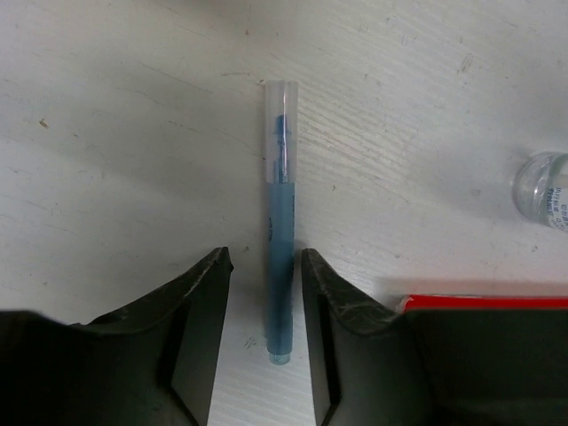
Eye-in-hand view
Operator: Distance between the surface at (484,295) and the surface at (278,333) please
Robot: Approximately 9.8 cm.
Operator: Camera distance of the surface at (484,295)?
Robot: Approximately 16.2 cm.
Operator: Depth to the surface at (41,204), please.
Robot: Approximately 14.3 cm.
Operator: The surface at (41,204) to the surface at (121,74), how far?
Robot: Approximately 6.3 cm.
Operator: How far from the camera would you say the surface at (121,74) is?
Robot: Approximately 13.4 cm.
